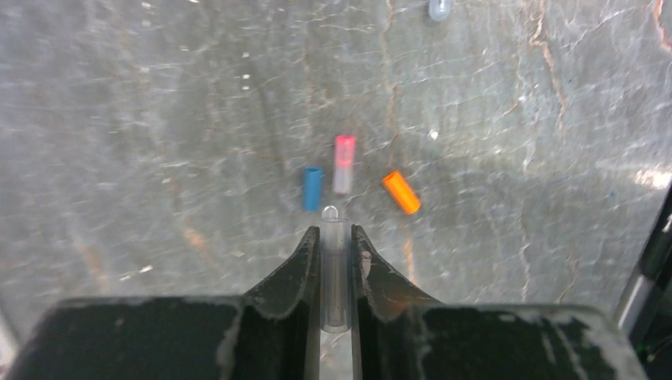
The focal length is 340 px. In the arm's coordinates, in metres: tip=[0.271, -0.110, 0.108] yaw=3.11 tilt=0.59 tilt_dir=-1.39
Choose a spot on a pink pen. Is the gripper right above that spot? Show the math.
Pink pen: pixel (344, 150)
Spot straight below the gripper: (357, 174)
Offset right in the image ~ -0.009 m
Offset up in the image ~ 0.019 m
Image right, in the arm's axes = (cos(yaw), sin(yaw)) = (cos(3.11), sin(3.11)) = (-1.000, 0.032)
Image up, in the arm's axes = (-sin(yaw), cos(yaw)) = (-0.032, -1.000)
Move = offset right * image right + offset up * image up = -0.009 * (-1.000, 0.032) + 0.019 * (-0.032, -1.000) = (0.008, -0.019) m
Goal = tip + move = (0.271, -0.110) + (0.008, -0.019) = (0.279, -0.129) m
Distance to move = sqrt(0.008**2 + (-0.019)**2) = 0.021 m
Lined up (within 0.02 m)? 0.021 >= 0.02, so no
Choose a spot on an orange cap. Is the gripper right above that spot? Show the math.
Orange cap: pixel (395, 184)
Spot straight below the gripper: (357, 174)
Offset right in the image ~ 0.027 m
Offset up in the image ~ -0.004 m
Image right, in the arm's axes = (cos(yaw), sin(yaw)) = (cos(3.11), sin(3.11)) = (-1.000, 0.032)
Image up, in the arm's axes = (-sin(yaw), cos(yaw)) = (-0.032, -1.000)
Move = offset right * image right + offset up * image up = 0.027 * (-1.000, 0.032) + (-0.004) * (-0.032, -1.000) = (-0.027, 0.005) m
Goal = tip + move = (0.271, -0.110) + (-0.027, 0.005) = (0.244, -0.105) m
Distance to move = sqrt((-0.027)**2 + 0.005**2) = 0.027 m
Lined up (within 0.02 m)? 0.027 >= 0.02, so no
